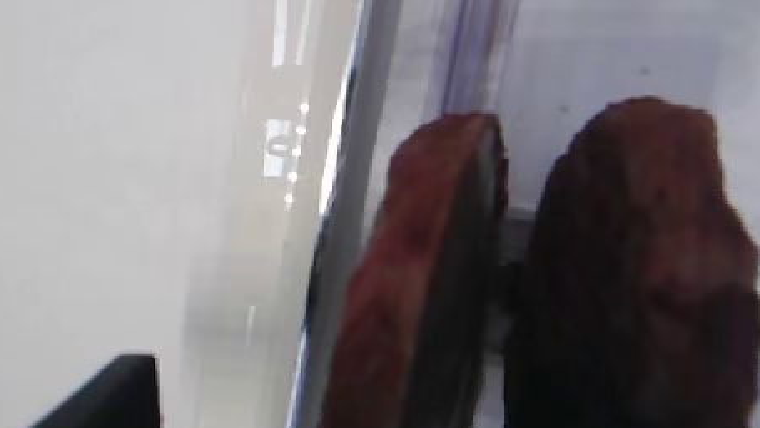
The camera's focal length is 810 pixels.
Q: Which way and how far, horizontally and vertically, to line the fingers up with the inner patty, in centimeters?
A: 0.8 cm right and 1.1 cm up should do it.
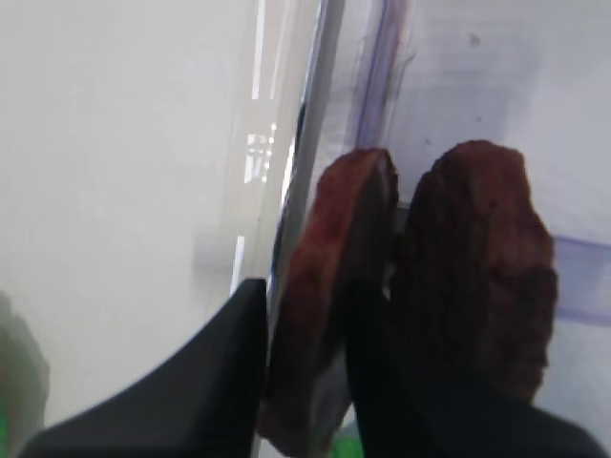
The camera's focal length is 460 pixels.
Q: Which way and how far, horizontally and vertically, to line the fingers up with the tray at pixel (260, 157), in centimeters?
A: 1.8 cm left and 2.2 cm up should do it.
